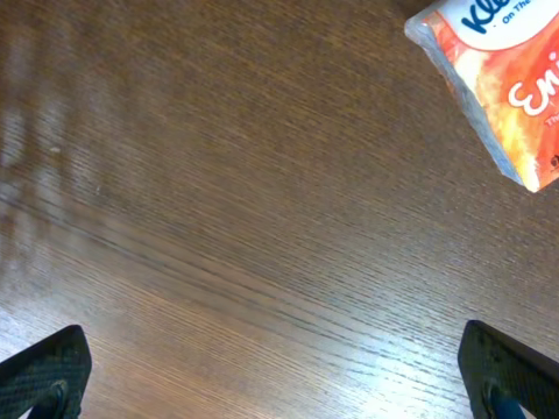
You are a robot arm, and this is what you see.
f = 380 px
The end effector points straight at the packet near (540, 59) after shifting 0.082m to the right and 0.063m up.
For the fingertips to be even with the packet near (540, 59), the arm must advance 0.053m.
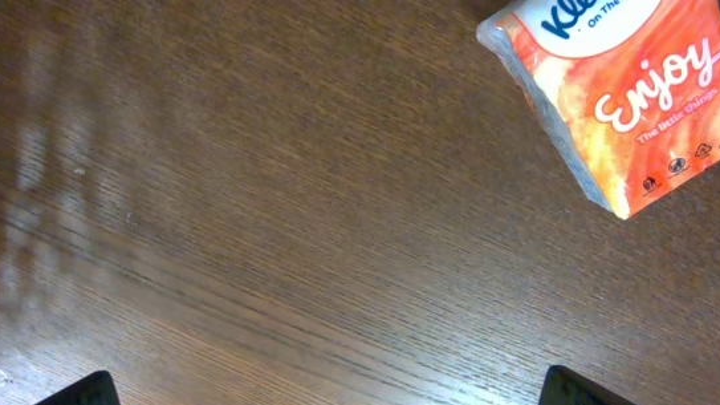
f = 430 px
The end effector points straight at the orange-and-white tissue pack near (630, 68) after shifting 0.081m to the right and 0.063m up.
For the fingertips to be even with the orange-and-white tissue pack near (630, 68), the arm must advance 0.053m.
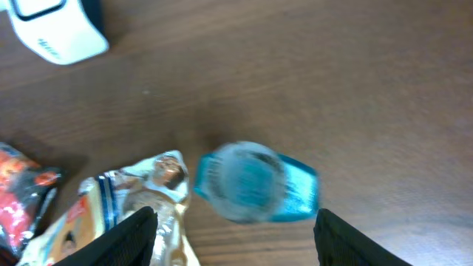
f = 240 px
For the fingertips to be even with the packet near (28, 180), the arm must advance 0.157m.
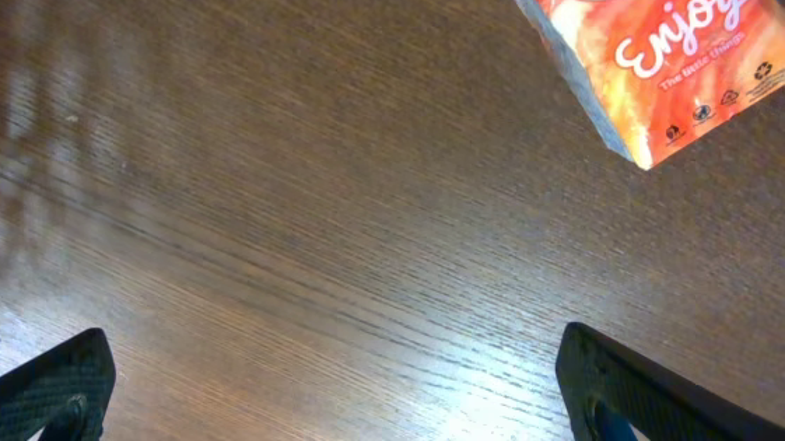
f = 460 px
For the fingertips to be even with the orange-and-white tissue pack near (652, 9), the arm must advance 0.053m.
